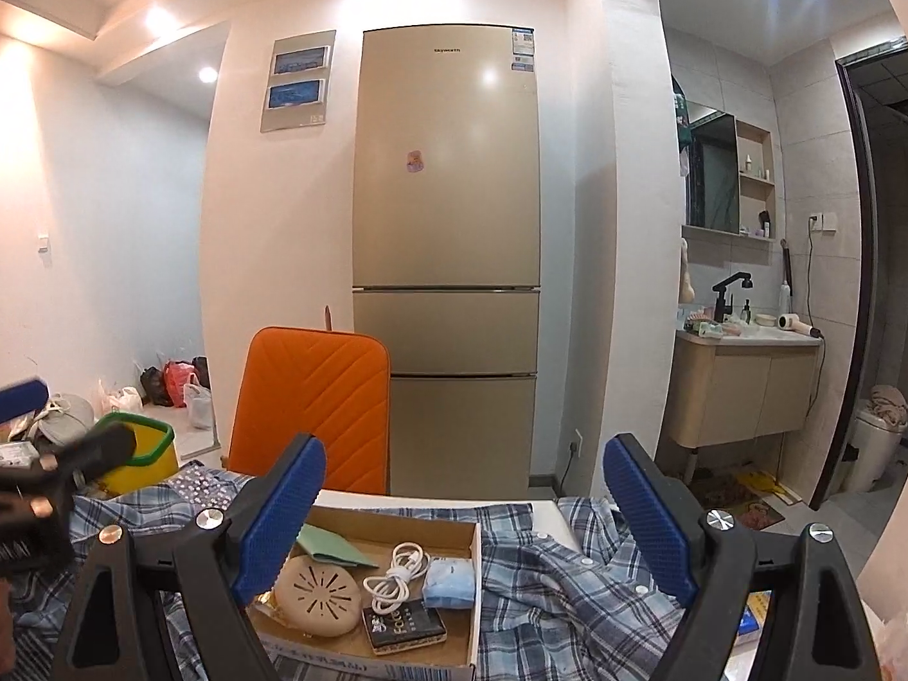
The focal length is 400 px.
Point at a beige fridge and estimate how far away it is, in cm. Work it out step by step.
Position in the image: (445, 142)
Edges: (353, 261), (539, 261)
Size in pixels = 539 - 353 = 186 px
Physical size ~ 50.6 cm
Distance from the camera = focal length * physical size / size in pixels = 400 * 50.6 / 186 = 108.8 cm
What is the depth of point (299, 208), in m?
1.497
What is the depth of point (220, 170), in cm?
145.3
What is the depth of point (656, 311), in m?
1.148
